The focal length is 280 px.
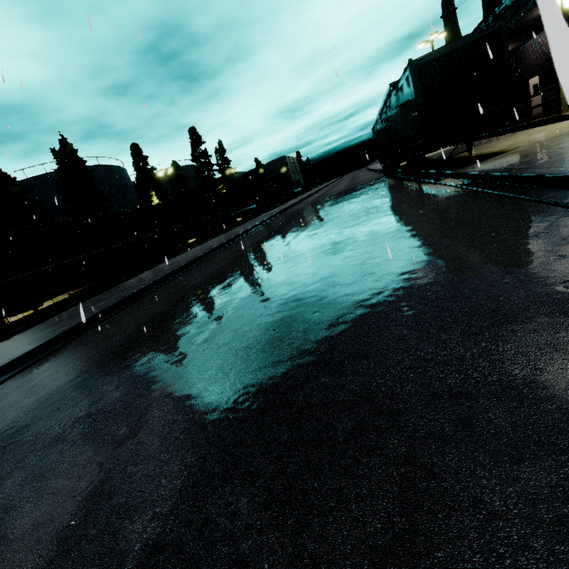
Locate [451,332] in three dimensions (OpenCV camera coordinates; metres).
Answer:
(1.38, 0.40, 2.36)

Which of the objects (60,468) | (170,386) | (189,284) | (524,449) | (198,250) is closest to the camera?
(524,449)

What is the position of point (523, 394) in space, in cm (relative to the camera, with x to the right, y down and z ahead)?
(137, 63, 163)

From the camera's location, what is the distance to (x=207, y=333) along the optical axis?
14.5 ft

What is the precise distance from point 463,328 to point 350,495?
1.62 meters

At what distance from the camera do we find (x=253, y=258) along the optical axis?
9531 millimetres

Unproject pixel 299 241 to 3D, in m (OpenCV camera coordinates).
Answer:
(0.48, -1.42, 9.39)

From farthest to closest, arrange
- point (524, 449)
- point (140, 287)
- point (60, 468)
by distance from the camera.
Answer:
point (140, 287) > point (60, 468) > point (524, 449)

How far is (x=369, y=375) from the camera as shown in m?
2.24

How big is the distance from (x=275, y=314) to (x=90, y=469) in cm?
257

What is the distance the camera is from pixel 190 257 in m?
16.0

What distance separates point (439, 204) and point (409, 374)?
6.17 meters

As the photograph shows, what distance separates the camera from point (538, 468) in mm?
1281

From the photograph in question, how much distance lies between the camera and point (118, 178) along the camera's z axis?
40.6 metres

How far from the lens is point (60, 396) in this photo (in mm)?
4180

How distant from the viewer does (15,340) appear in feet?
32.1

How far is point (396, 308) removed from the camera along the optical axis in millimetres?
3057

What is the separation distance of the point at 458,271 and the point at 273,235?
11057mm

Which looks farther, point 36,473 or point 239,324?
point 239,324

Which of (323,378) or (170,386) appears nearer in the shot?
(323,378)

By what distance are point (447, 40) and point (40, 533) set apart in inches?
3692

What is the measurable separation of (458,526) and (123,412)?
3.14m
